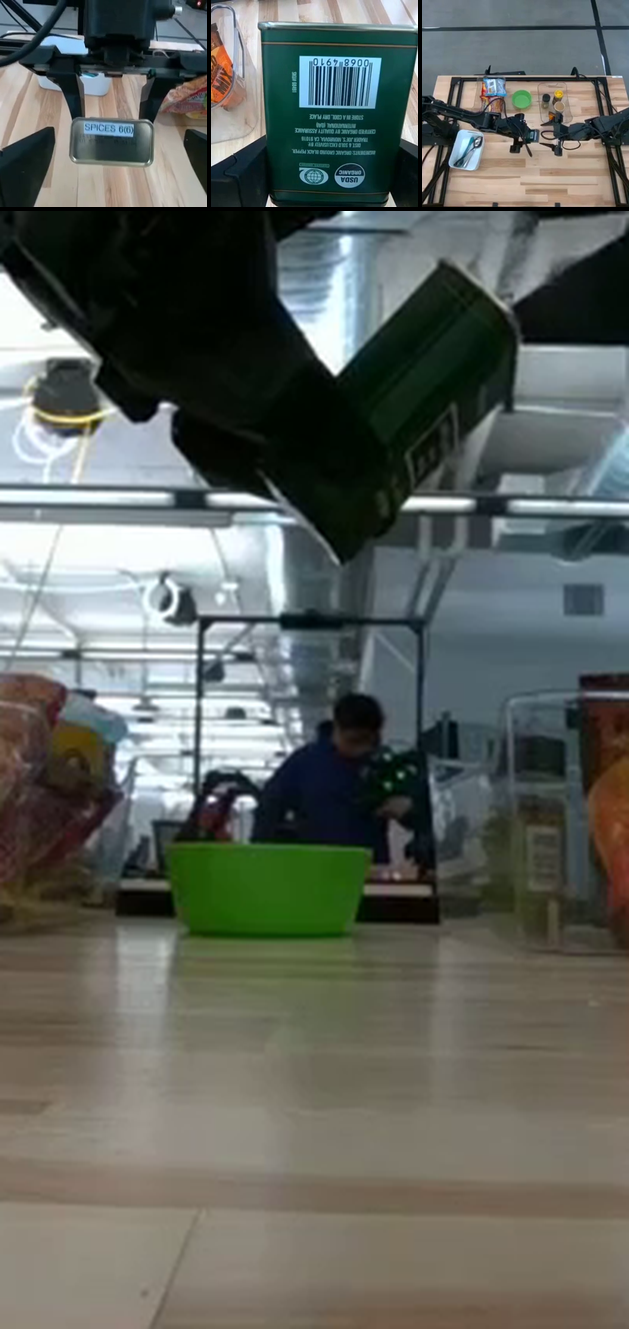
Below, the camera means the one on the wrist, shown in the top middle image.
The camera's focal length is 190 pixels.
Give me the depth of pixel (265, 46). [centimeters]
around 6.3 cm
In terms of distance to the camera, which is greater: pixel (417, 91) or the dark green tin at pixel (336, 109)?
pixel (417, 91)
How far into the scene is pixel (312, 138), counting from the camera? [centimeters]
around 7.5 cm
Pixel (391, 137) is how far from the camera? [centimeters]
around 7.5 cm
Give the depth of pixel (262, 59) relative to the camera. [centimeters]
around 6.6 cm
Is pixel (320, 14) less than 20 cm from the camera? (Y/N)
N
In this image, is pixel (264, 166) over 5 cm away from the camera? (Y/N)
Y
